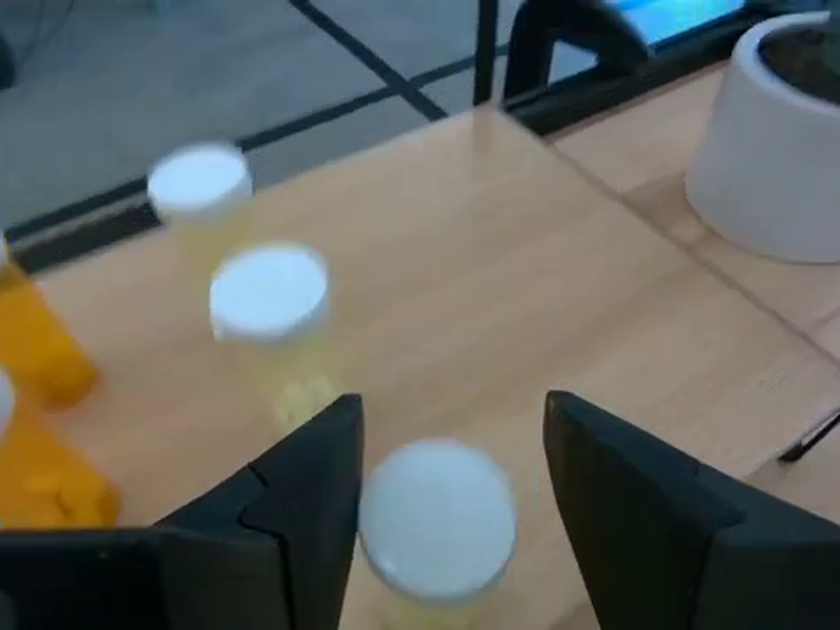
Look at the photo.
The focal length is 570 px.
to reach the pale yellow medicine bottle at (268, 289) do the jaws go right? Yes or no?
No

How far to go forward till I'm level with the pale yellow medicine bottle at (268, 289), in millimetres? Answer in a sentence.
The forward offset of the pale yellow medicine bottle at (268, 289) from the gripper's fingertips along the approach axis is 22 millimetres.

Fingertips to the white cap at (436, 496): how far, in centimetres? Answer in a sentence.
The white cap at (436, 496) lies roughly 2.0 centimetres from the fingertips.

